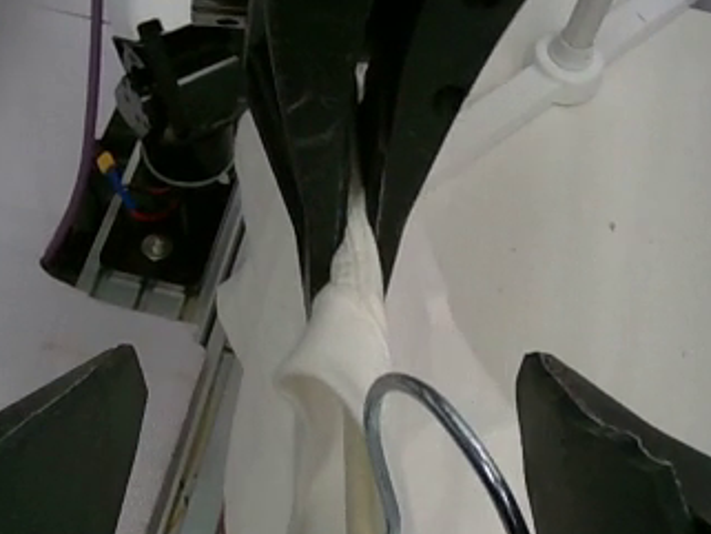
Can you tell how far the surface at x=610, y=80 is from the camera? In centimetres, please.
70.3 cm
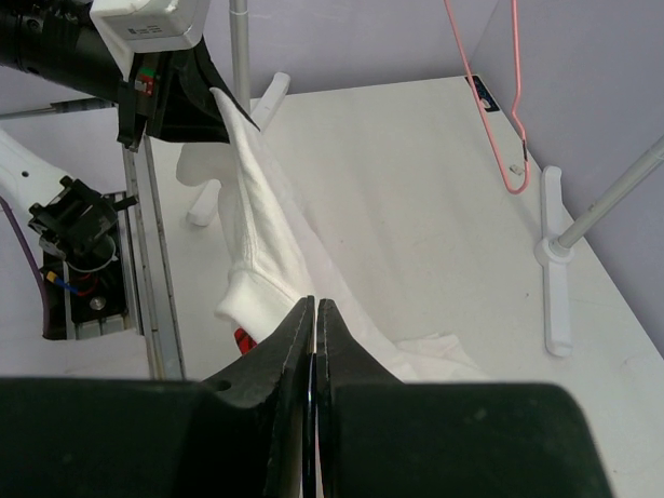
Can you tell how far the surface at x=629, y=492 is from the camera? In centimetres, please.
54.4 cm
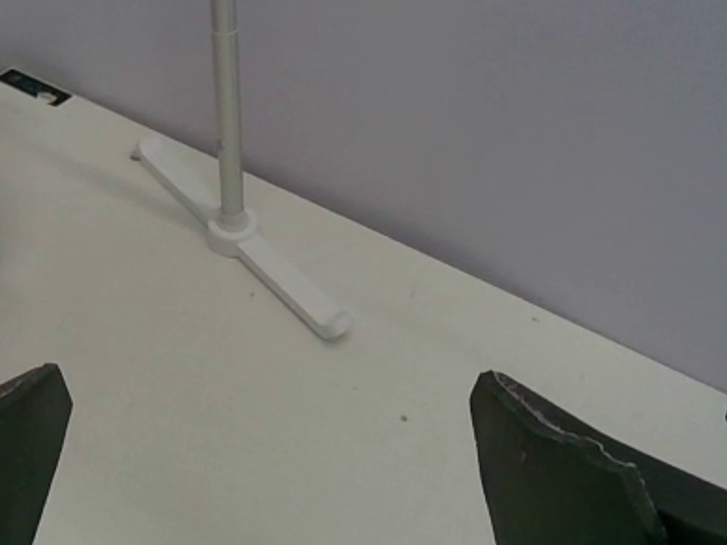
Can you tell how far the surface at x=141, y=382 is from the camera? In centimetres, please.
66.9 cm
